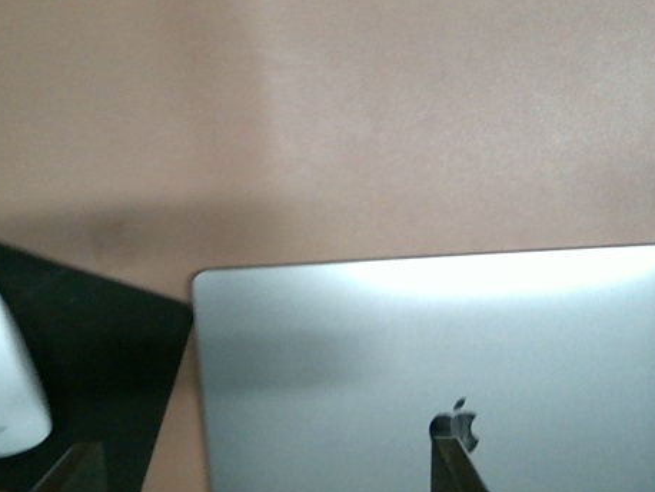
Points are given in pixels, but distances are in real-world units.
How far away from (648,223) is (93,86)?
34.1 cm

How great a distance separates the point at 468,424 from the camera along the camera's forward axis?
0.35 m

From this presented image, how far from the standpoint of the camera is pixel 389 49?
321 mm

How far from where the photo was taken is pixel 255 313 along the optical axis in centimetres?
33.5

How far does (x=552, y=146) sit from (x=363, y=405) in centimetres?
19.3

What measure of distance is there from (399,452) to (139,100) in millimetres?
267

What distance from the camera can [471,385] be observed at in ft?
1.13

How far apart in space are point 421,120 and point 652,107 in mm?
136

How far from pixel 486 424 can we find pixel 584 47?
232 mm

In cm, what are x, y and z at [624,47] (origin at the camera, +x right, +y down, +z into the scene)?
(17.1, -11.5, 32.4)

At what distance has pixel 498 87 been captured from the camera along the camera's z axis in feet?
1.07

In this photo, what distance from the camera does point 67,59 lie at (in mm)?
318

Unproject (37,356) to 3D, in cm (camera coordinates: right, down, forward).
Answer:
(-18.3, 7.0, 34.2)

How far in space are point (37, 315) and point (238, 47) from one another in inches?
8.08

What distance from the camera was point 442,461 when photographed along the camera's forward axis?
0.450 feet

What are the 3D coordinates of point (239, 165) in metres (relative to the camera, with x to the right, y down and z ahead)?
(-0.053, -0.048, 0.329)

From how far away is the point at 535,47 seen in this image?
0.32 metres

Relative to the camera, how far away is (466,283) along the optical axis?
33.5 centimetres

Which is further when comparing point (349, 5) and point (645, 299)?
point (645, 299)
